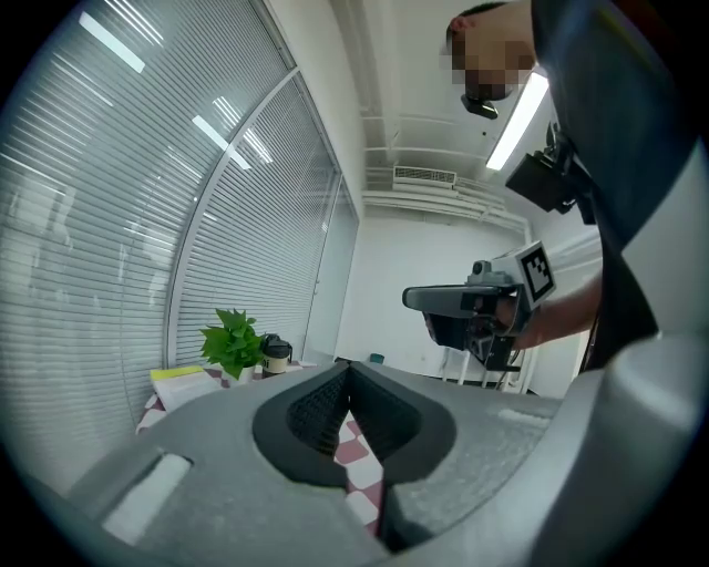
1. Less than 0.5 m from the camera: is that where pixel (242, 261) is? Return a boolean.
False
2. How far away from the viewer does pixel (369, 212) sit? Tell me briefly.
About 2.73 m.
3. How far off is pixel (338, 352) from whoever took this picture? Tell me briefly.
About 2.53 m.
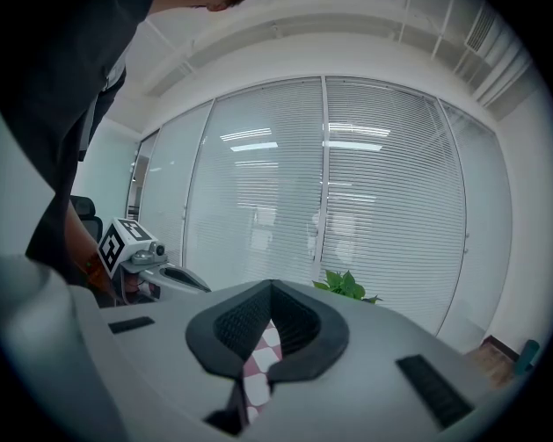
4. Less than 0.4 m from the camera: is that where pixel (311, 230) is? Return a boolean.
False
5. How far away from the viewer does pixel (397, 203) sit? Tell me briefly.
About 0.60 m.
6. How far off is pixel (390, 264) from whoever took this picture? Tell me briefly.
About 0.60 m.
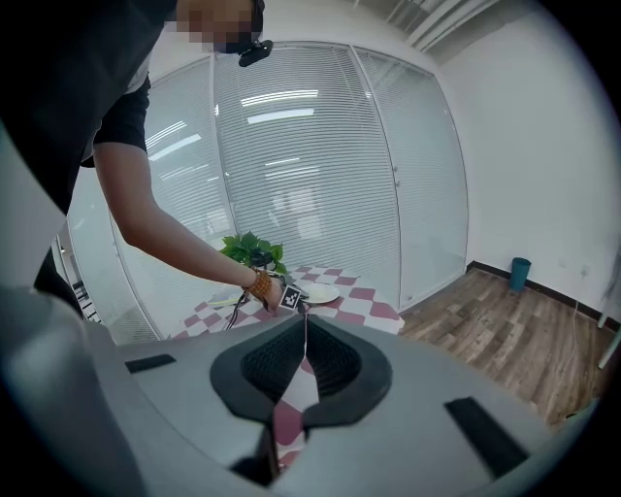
7. Less than 1.7 m from the camera: is that where pixel (399, 139) is? Return a boolean.
True
8. How far away from the viewer does pixel (401, 248) sit? Tell me briefly.
About 1.00 m.
9. How far off is pixel (312, 248) from whoever took this picture? Tell me briefly.
About 0.90 m.
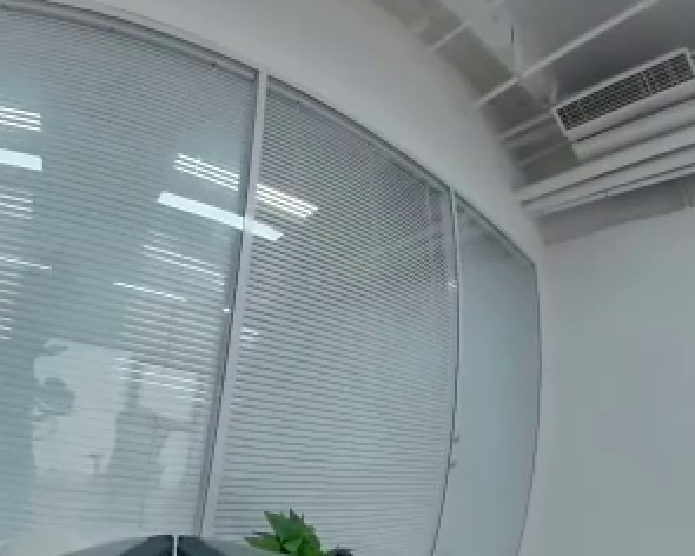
10. Less than 1 m from the camera: is that where pixel (20, 371) is? Return a boolean.
True
11. How far away from the viewer does pixel (441, 173) sit? Tell me briefly.
About 1.87 m.
12. How far off is pixel (427, 406) from whoever took this picture? Tell me briefly.
About 1.43 m.
